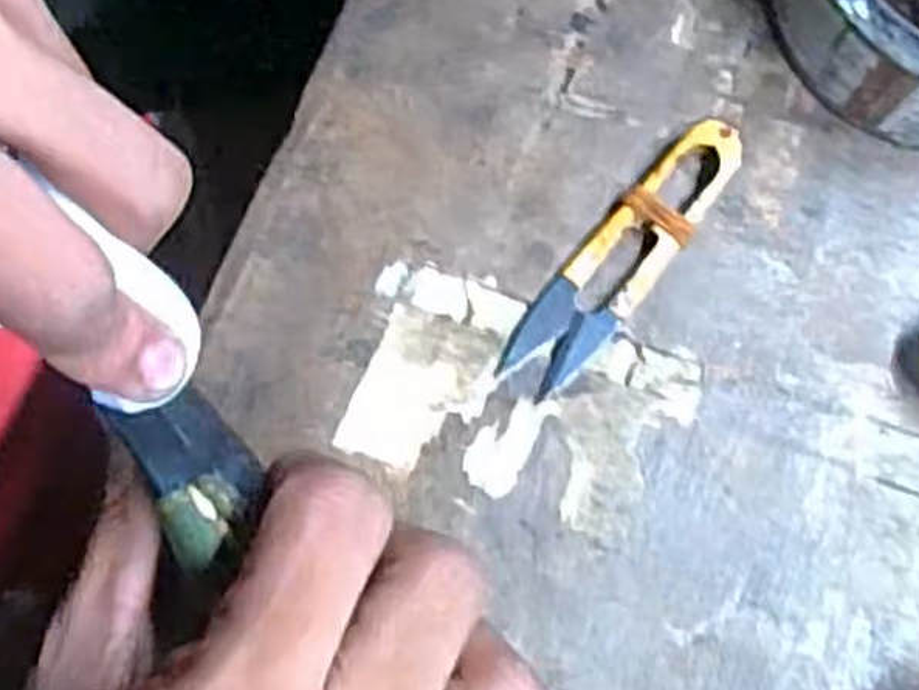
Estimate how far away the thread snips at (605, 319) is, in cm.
32.9
